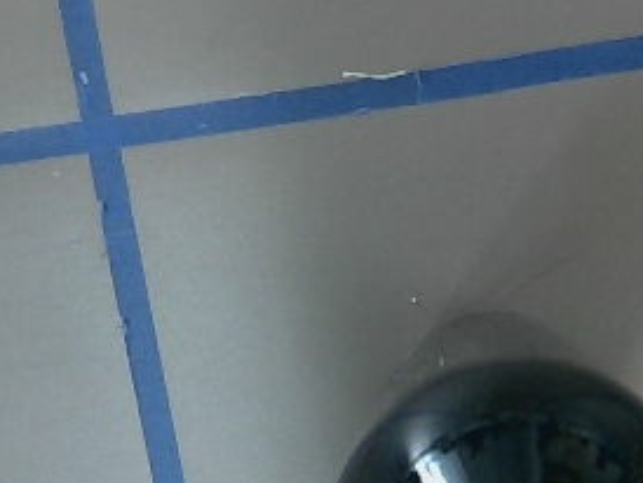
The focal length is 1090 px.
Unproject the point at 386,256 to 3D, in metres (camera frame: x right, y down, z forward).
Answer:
(0.020, 0.005, 0.341)

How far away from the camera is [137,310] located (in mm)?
352

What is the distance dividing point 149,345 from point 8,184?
66 mm

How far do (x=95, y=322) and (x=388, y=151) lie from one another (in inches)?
4.24

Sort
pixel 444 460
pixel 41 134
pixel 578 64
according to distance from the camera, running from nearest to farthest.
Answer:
pixel 444 460 < pixel 578 64 < pixel 41 134

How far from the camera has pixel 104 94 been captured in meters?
0.34

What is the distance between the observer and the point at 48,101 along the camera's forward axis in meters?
0.35

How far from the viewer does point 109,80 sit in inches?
13.50

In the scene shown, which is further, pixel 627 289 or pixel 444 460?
pixel 627 289

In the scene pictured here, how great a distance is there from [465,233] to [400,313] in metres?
0.03

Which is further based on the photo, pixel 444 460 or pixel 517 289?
pixel 517 289

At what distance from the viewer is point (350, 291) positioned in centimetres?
34.4

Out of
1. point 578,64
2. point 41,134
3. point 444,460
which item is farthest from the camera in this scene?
point 41,134

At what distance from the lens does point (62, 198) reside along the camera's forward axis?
1.147ft

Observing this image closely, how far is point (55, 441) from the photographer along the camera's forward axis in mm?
362

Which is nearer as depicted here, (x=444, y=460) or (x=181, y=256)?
(x=444, y=460)

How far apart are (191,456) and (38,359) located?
57 millimetres

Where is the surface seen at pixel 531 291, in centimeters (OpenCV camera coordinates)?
(6.6, 1.6, 33.7)

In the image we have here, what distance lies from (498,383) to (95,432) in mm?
204

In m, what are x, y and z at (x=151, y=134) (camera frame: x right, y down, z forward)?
(-0.051, -0.033, 0.344)

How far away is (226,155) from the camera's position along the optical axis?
0.34 metres

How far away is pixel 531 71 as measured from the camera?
328 mm

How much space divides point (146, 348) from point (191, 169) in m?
0.06
